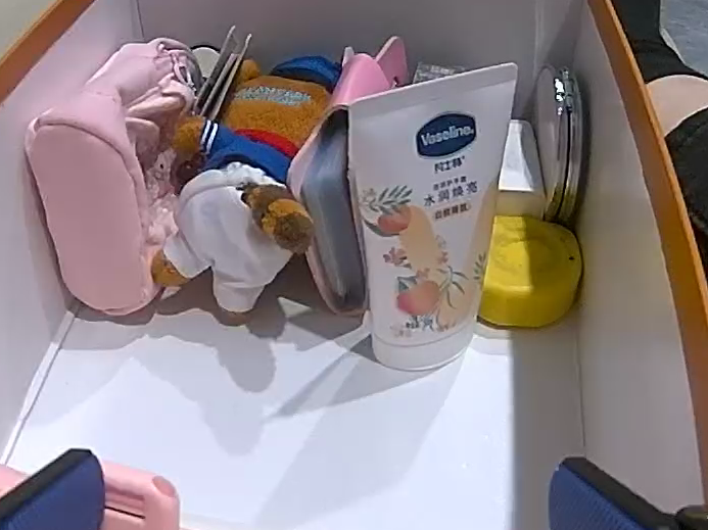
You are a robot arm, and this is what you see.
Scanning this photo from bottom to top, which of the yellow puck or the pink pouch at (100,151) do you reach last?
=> the pink pouch
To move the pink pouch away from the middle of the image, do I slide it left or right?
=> left
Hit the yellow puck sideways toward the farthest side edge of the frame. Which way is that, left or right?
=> left
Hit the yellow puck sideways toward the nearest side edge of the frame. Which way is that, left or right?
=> right
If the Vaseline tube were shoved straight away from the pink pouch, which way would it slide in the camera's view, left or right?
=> right
